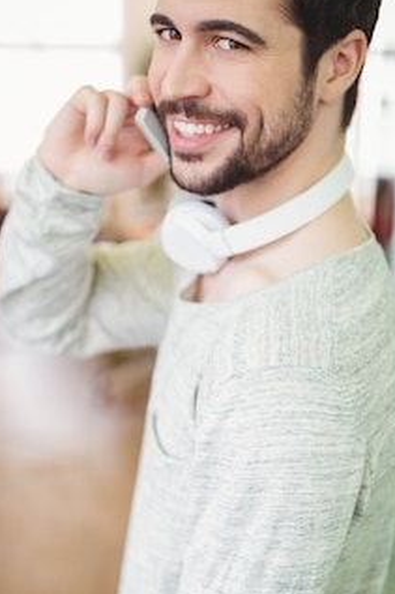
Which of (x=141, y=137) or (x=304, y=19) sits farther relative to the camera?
(x=141, y=137)

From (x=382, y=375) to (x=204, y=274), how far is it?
25 centimetres

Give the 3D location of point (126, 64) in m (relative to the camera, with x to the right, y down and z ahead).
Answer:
(-0.69, -2.21, 10.33)

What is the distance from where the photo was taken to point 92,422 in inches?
216

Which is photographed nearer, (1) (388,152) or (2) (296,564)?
(2) (296,564)

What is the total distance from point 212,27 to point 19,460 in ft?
13.2

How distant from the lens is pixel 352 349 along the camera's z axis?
92 centimetres

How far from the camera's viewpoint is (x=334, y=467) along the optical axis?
0.87 metres

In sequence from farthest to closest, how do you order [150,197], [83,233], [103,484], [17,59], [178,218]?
[17,59]
[150,197]
[103,484]
[83,233]
[178,218]

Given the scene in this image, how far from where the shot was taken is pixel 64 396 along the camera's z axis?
604 cm

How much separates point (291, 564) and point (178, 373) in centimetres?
24

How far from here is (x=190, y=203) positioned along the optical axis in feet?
3.50

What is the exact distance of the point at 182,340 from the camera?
107cm

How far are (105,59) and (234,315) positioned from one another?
10055 millimetres

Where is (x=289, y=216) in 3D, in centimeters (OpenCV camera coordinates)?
(9, -7, 100)

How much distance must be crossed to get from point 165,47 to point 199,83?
0.09 meters

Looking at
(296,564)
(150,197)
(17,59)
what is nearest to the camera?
(296,564)

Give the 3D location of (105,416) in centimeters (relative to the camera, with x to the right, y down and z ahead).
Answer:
(-49, 64, 559)

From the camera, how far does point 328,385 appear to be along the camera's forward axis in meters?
0.89

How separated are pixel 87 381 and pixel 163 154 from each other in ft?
17.4

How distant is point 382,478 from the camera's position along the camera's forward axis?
38.5 inches

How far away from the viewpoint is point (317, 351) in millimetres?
899

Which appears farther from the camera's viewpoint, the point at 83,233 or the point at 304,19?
the point at 83,233
